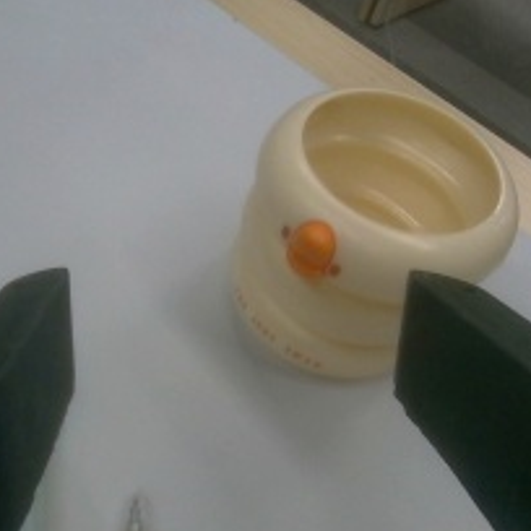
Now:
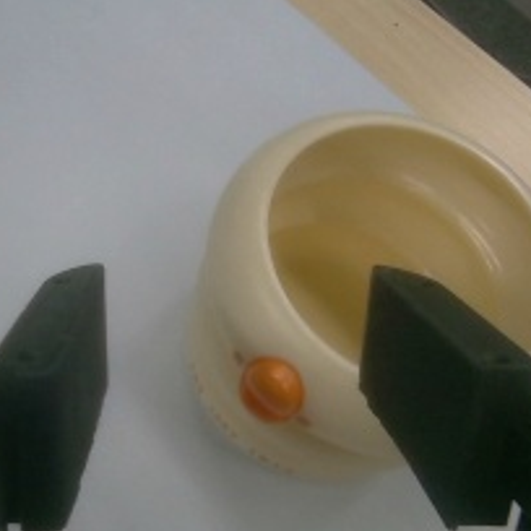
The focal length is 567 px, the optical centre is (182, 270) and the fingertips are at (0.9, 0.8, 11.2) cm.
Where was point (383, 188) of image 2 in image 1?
[375, 150]
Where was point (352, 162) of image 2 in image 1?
[352, 130]
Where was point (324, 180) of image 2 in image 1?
[333, 144]
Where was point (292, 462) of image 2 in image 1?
[322, 354]
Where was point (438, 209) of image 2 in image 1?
[418, 163]
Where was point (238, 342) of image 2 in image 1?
[285, 217]
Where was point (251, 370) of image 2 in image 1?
[295, 237]
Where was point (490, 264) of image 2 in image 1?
[455, 197]
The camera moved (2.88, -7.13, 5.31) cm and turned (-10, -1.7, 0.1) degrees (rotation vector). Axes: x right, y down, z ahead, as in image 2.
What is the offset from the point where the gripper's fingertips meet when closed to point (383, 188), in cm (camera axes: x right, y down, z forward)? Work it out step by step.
Match in image 1: (375, 150)
Lens distortion: small
Without the rotation = (375, 150) rotated by (10, 1.7, -0.1) degrees = (405, 39)
Disparity in y = 39 - 188 = -149 px
Pixels from centre = 39 - 270 = -231 px
Depth = (focal length * move down - pixels from centre * move ahead) / disparity = (567 * (-7.13) - (-231) * 5.31) / (-149) = (-4042.71 - (-1226.61)) / (-149) = -2816.1 / (-149) = 18.9 cm
Right of the camera = (x - centre x) * depth / focal length = (383 - 182) * 18.9 / 567 = 6.7 cm
Down from the camera = (y - centre y) * depth / focal length = (188 - 270) * 18.9 / 567 = -2.7 cm
Offset = (right, down, depth) - fingertips = (6.7, -2.7, 18.9) - (0.9, 0.8, 11.2) = (5.8, -3.5, 7.7) cm
Is that point where the fingertips would close? no
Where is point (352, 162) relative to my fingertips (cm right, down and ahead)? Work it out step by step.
Match in image 1: (352, 130)
Lens distortion: small
Without the rotation = (352, 130) rotated by (10, 1.7, -0.1) degrees = (381, 17)
Disparity in y = 17 - 162 = -145 px
Pixels from centre = 17 - 270 = -253 px
Depth = (focal length * move down - pixels from centre * move ahead) / disparity = (567 * (-7.13) - (-253) * 5.31) / (-145) = (-4042.71 - (-1343.43)) / (-145) = -2699.28 / (-145) = 18.6 cm
Right of the camera = (x - centre x) * depth / focal length = (352 - 182) * 18.6 / 567 = 5.6 cm
Down from the camera = (y - centre y) * depth / focal length = (162 - 270) * 18.6 / 567 = -3.5 cm
Offset = (right, down, depth) - fingertips = (5.6, -3.5, 18.6) - (0.9, 0.8, 11.2) = (4.7, -4.3, 7.4) cm
Is that point where the fingertips would close? no
